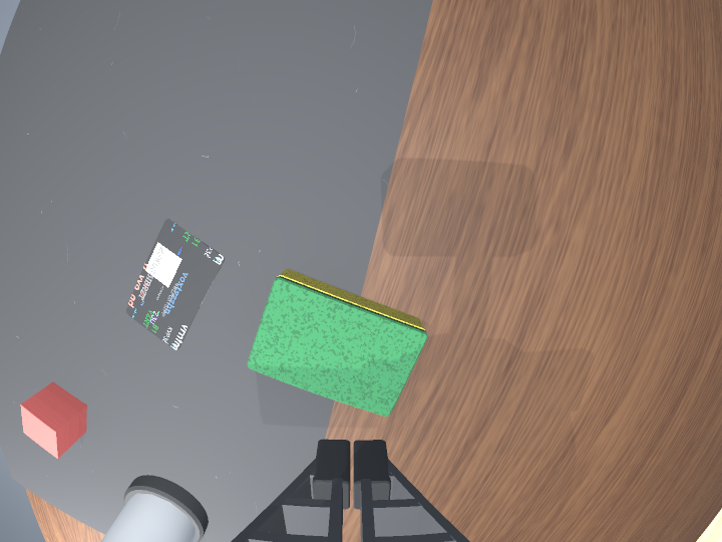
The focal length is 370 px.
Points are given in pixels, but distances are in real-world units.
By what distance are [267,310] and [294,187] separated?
0.267ft

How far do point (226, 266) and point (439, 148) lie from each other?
0.165 metres

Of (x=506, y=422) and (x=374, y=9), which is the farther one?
(x=506, y=422)

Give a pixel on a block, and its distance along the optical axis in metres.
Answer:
[54, 419], 0.222 metres

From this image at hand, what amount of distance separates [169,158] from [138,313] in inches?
4.72

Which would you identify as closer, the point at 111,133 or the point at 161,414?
the point at 111,133

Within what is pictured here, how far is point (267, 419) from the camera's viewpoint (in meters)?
0.263

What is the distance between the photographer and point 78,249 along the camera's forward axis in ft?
0.774

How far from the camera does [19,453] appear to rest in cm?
27.9

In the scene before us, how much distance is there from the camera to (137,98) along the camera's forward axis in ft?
0.709

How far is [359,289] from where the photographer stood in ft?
0.804

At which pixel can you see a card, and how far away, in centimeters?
(173, 283), 24.1 centimeters

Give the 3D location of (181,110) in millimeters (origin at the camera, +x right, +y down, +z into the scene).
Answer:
(-127, -113, 220)

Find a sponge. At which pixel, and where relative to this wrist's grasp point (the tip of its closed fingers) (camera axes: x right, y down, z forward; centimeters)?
[336, 343], offset (-1.2, -1.7, 10.6)

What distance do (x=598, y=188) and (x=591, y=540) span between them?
1.411 feet

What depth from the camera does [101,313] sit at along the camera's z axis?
0.806ft

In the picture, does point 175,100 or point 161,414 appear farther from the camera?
point 161,414

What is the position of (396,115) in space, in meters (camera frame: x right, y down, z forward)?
(0.023, -0.101, 0.224)

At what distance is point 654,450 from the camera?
0.939ft

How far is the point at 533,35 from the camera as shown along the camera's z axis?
21.2 cm
